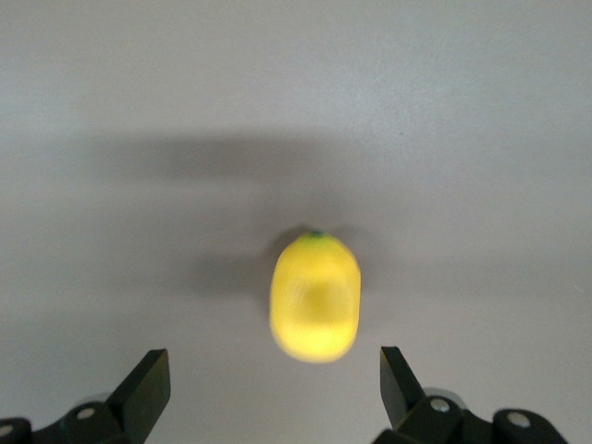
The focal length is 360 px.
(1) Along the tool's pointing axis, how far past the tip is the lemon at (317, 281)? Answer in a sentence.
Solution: Along where the gripper points, the separation between its tips and the lemon at (317, 281) is 55 millimeters.
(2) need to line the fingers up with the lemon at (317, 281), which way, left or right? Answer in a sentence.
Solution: The side of the gripper that the lemon at (317, 281) is on is the right.
